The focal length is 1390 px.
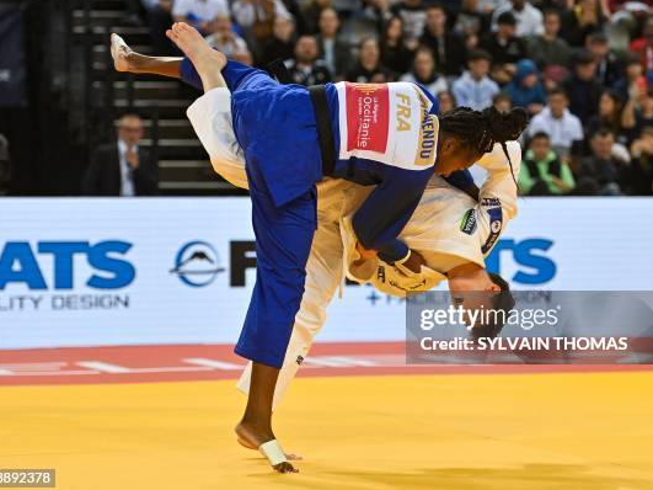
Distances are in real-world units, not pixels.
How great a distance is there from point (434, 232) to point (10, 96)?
26.3ft

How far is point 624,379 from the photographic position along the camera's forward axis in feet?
25.1

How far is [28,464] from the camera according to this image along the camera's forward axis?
4857mm

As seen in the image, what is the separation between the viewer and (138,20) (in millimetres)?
13498

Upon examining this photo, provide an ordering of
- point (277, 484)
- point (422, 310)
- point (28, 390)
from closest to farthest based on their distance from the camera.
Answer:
point (277, 484)
point (28, 390)
point (422, 310)

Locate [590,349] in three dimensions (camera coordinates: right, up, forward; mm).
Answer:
(1712, -673, 8963)

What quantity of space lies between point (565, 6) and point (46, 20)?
545cm

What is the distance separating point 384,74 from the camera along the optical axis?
12448 mm

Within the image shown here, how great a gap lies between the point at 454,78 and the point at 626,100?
1.65 meters

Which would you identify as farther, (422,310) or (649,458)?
(422,310)

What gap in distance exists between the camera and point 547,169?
11516 mm

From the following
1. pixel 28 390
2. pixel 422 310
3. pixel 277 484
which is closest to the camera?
pixel 277 484

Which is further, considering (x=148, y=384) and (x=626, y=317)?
(x=626, y=317)

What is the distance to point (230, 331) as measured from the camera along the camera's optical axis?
9248 millimetres

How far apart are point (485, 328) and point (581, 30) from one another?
8667mm

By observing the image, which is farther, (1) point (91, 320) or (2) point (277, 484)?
(1) point (91, 320)

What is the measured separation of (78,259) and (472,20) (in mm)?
6419

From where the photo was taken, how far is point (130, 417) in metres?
6.18

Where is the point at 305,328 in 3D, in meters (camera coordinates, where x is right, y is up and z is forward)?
(-0.08, -0.32, 5.30)

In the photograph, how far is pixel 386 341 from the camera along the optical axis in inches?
371

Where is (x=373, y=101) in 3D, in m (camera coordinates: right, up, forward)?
(0.17, 0.51, 4.98)

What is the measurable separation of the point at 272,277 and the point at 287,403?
6.19ft

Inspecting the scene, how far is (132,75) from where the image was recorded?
12561 millimetres
